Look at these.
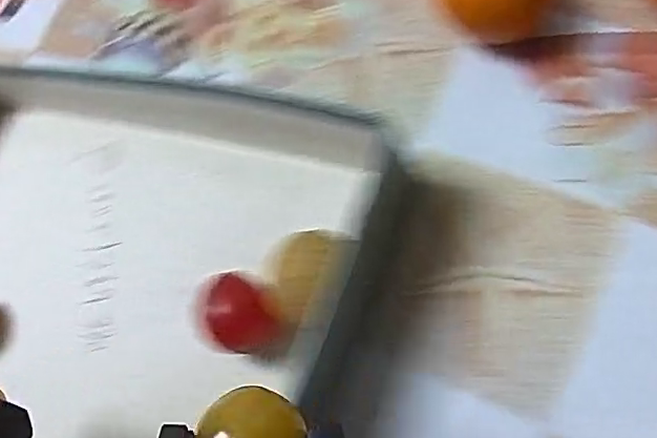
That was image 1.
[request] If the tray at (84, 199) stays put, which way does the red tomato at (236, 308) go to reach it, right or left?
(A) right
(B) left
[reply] B
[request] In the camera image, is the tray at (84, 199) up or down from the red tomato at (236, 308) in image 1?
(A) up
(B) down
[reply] A
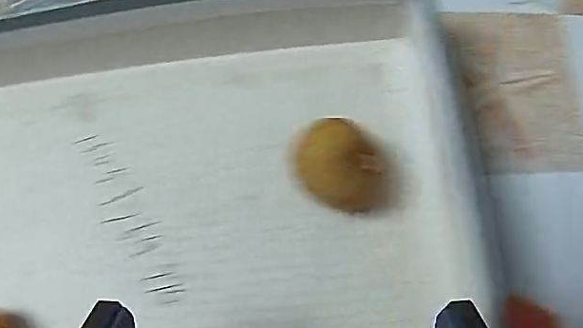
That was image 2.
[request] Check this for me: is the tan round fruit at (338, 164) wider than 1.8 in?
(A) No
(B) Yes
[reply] A
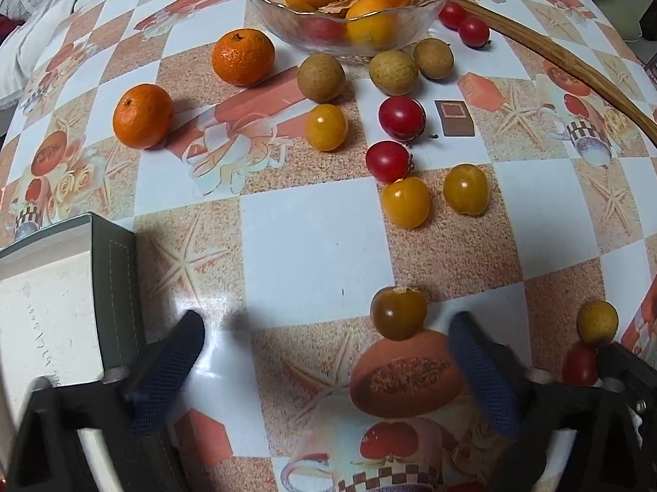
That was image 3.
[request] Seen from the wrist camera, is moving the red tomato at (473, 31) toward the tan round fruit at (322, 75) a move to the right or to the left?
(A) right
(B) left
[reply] B
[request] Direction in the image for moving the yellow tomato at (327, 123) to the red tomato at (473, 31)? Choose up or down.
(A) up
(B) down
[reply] A
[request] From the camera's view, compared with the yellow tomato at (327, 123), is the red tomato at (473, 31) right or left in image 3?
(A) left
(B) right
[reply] B
